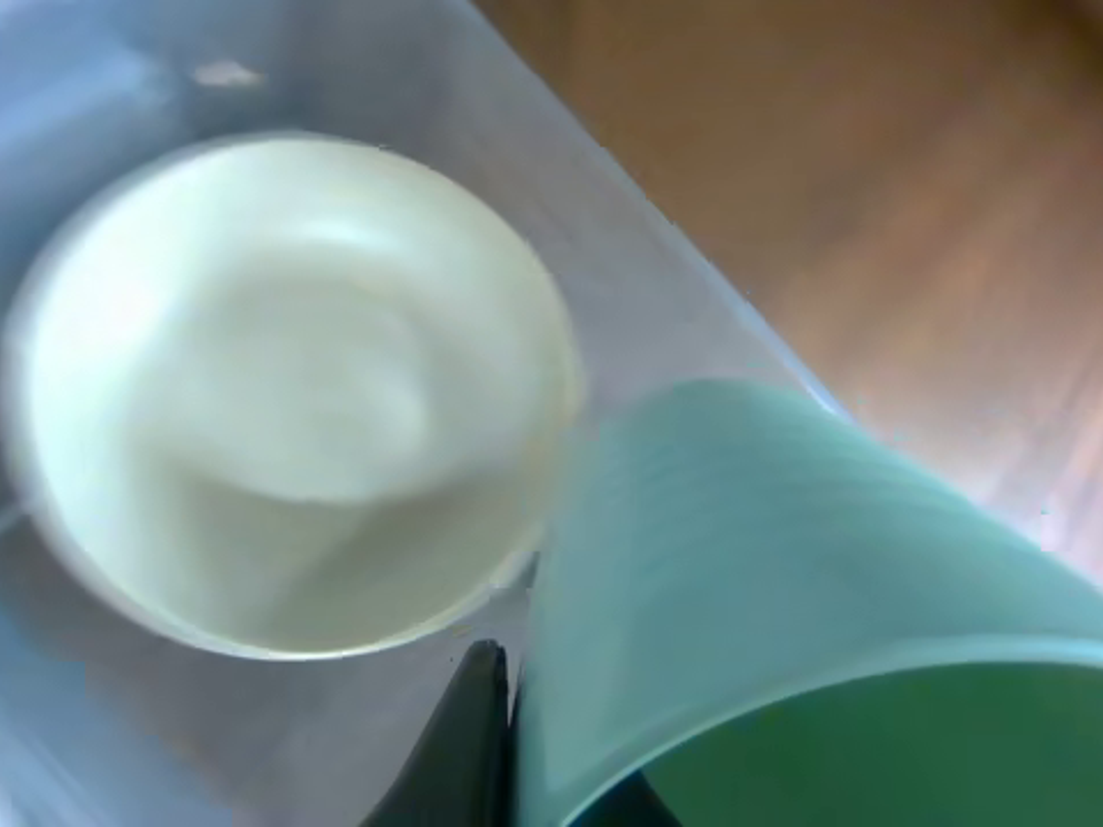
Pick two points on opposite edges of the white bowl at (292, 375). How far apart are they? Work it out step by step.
Real size ≈ 20.0 cm
Edge pixels: (210, 649), (359, 145)
Size in pixels = √((359 - 210)² + (649 - 145)²) = 526 px
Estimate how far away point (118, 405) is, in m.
0.284
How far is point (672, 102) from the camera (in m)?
0.461
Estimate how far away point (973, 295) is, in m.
0.503
